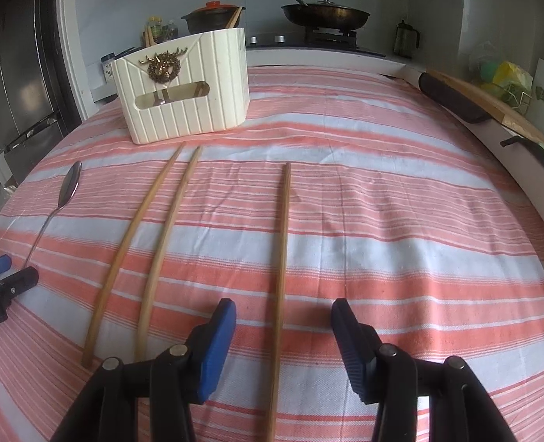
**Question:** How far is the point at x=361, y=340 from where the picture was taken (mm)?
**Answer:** 76

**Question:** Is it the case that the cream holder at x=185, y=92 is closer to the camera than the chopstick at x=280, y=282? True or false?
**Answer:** false

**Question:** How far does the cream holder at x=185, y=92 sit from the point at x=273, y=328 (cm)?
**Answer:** 25.0

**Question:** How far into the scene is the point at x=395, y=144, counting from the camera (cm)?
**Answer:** 23.2

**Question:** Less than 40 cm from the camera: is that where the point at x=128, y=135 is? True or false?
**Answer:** true

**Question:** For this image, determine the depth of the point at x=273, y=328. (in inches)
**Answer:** 4.4

